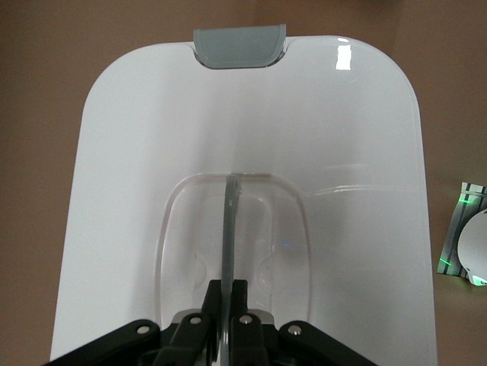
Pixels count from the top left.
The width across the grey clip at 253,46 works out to 24 millimetres.
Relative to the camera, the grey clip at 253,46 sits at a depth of 186 millimetres.
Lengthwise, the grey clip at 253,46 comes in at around 56 millimetres.
